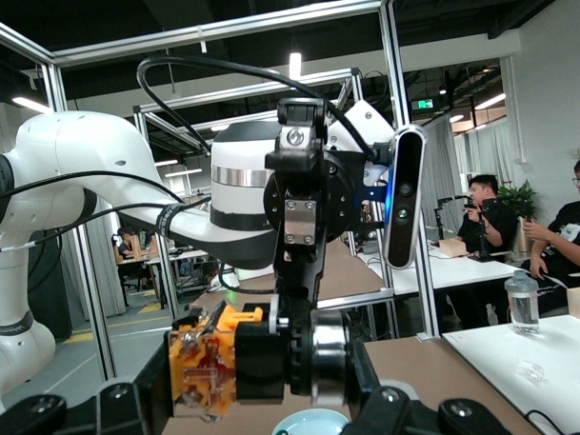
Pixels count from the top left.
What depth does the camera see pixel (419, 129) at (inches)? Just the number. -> 10.0
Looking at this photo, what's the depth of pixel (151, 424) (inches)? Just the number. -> 4.6
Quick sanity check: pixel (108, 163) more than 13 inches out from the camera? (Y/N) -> Y
